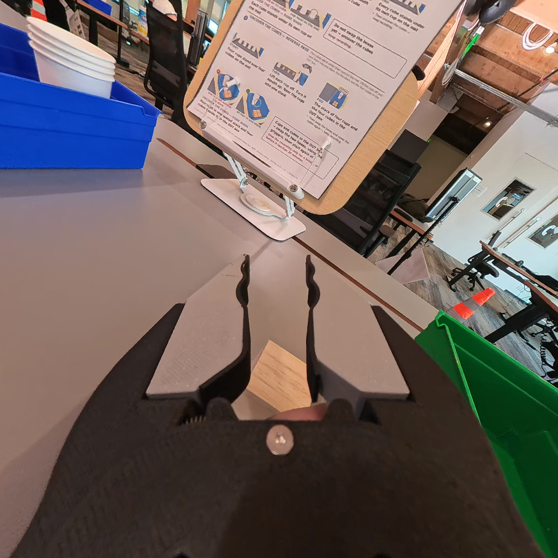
Please tell me the depth of pixel (241,204) as seen from the camera.
504 millimetres
Which is farther away in this picture, pixel (426,309) or pixel (557,115)?
pixel (557,115)
If I'm looking through this camera, how far away is pixel (409,31)?
329 millimetres
Say which is more distant from the camera: pixel (409,262) or pixel (310,504).
pixel (409,262)
Camera-to-pixel (502,73) range?
4570 millimetres
So how far is pixel (409,31) from pixel (310,504)?
515 millimetres
